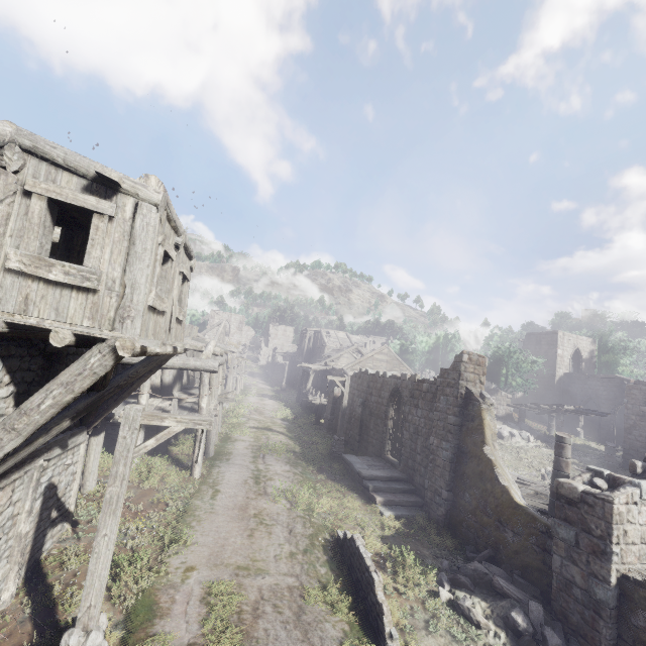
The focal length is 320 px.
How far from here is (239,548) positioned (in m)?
9.26

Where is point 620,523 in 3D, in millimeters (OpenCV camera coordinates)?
(6830, 4604, 7422)

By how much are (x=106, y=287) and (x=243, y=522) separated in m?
8.81

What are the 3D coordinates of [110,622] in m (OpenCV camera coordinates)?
(-4.30, 6.05, 6.53)

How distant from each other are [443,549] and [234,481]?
815cm

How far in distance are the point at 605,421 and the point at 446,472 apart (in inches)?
1143

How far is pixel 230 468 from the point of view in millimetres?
14430

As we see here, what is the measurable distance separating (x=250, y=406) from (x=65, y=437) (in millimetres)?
23121

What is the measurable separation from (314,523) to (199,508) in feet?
13.1

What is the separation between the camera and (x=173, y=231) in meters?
7.36

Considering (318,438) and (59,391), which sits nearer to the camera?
(59,391)

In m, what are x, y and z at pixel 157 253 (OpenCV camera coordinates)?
(-3.25, -1.36, 6.37)

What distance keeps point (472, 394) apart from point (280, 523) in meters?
8.46

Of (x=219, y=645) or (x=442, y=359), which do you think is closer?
(x=219, y=645)

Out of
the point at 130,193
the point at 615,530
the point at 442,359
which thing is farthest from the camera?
the point at 442,359

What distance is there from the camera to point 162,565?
27.4ft

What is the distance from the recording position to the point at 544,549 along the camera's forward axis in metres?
8.99

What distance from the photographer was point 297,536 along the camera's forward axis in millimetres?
10242

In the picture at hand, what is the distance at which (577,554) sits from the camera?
26.0ft

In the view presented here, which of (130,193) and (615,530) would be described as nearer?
(130,193)

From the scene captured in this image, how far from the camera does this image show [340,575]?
29.4 feet

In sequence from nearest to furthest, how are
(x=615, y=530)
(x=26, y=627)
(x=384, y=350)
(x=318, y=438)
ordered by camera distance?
(x=26, y=627) → (x=615, y=530) → (x=318, y=438) → (x=384, y=350)

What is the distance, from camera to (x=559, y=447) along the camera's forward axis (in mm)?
11891
